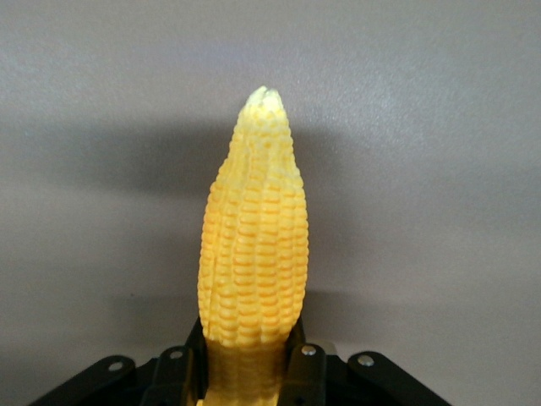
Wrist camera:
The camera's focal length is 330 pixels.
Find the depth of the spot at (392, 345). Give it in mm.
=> I'd say 157 mm.
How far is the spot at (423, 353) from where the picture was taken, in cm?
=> Estimated at 15.7 cm.
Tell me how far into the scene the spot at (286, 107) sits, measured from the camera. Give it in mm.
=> Looks like 136 mm.
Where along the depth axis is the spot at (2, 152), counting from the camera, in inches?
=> Roughly 5.8 in.
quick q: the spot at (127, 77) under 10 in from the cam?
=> Yes
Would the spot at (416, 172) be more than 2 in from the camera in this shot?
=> Yes
